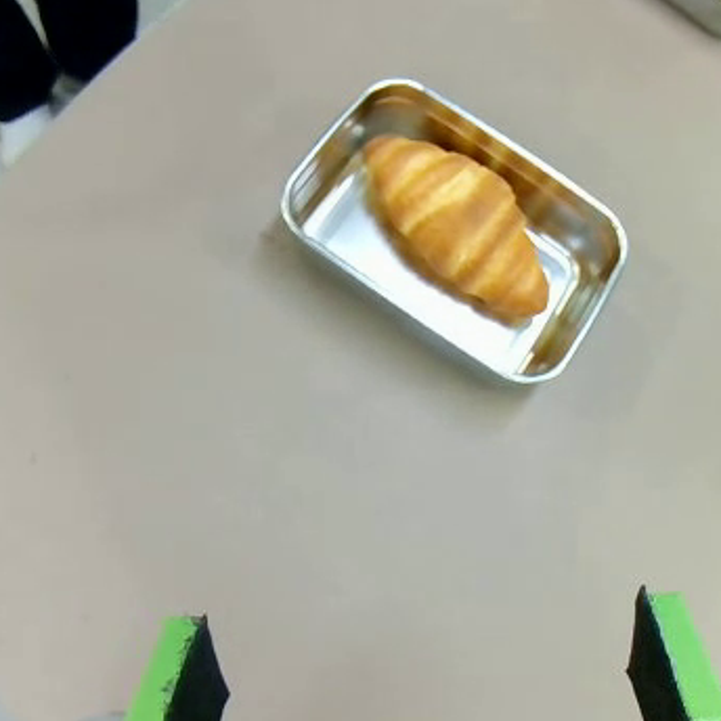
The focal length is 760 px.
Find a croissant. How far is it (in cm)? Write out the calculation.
Location: (455, 225)
Edge pixels: (363, 170), (543, 274)
Size in the image = sqrt((543 - 363)^2 + (274 - 170)^2) = 208 px
Physical size ≈ 12.7 cm
Depth = focal length * physical size / size in the image = 760 * 12.7 / 208 = 46.4 cm
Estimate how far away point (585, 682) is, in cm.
43.6
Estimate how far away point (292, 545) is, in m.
0.424
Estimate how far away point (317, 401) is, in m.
0.443
